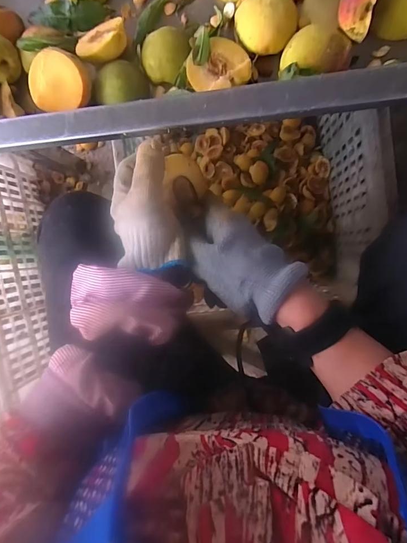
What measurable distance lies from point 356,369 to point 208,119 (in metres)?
0.231

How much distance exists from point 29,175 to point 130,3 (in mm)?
487

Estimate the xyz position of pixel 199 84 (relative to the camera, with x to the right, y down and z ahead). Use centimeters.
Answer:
(-0.4, -16.9, 31.2)

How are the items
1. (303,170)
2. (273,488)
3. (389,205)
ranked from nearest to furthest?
(273,488) < (389,205) < (303,170)

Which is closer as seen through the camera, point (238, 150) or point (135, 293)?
point (135, 293)

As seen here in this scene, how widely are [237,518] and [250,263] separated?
16.7 centimetres

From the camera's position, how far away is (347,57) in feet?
1.012

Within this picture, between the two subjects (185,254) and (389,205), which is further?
(389,205)

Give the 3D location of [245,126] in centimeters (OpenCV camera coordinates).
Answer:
(8.0, -28.2, 67.7)

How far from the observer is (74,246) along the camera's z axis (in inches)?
13.09

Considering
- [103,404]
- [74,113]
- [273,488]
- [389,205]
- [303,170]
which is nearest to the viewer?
[273,488]

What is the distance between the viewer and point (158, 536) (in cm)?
16.8

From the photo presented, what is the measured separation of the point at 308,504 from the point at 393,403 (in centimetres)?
10.5

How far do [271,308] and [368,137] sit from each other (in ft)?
1.054

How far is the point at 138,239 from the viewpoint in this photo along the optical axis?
0.288 m

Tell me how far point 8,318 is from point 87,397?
39.8 cm

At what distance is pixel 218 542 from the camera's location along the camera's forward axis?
16.5 centimetres

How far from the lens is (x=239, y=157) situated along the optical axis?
0.674 meters

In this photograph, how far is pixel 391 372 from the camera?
253 millimetres

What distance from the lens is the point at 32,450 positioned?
0.794 feet

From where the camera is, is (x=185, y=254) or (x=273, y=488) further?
(x=185, y=254)

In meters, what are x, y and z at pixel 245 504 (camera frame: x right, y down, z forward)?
(0.022, 0.122, 0.183)

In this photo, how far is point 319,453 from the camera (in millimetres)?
223
